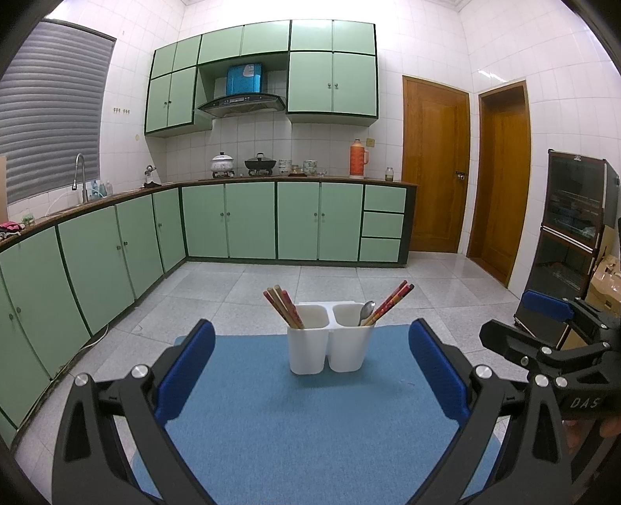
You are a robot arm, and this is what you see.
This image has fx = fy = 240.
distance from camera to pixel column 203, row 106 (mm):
1808
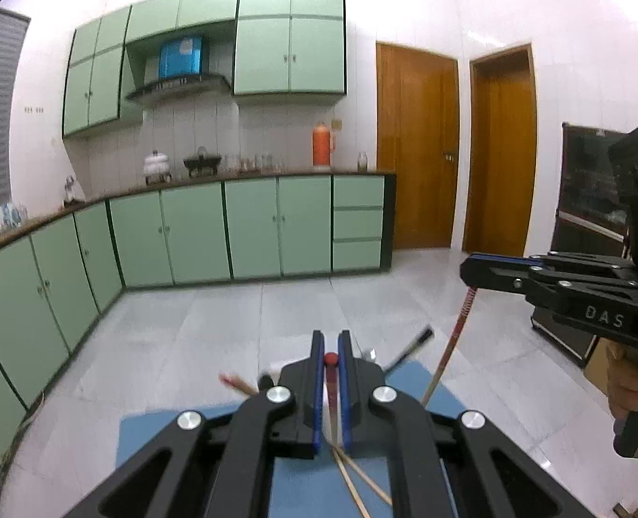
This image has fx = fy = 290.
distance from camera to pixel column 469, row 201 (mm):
2559
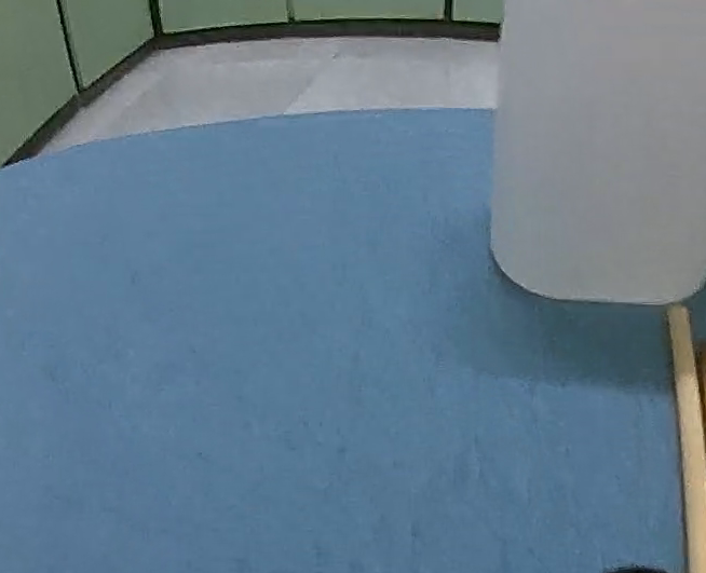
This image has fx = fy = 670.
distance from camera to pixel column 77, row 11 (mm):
1633
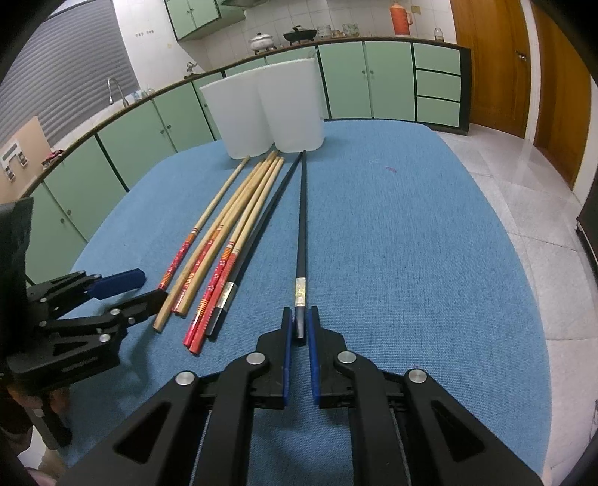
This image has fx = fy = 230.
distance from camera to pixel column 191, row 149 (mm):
432
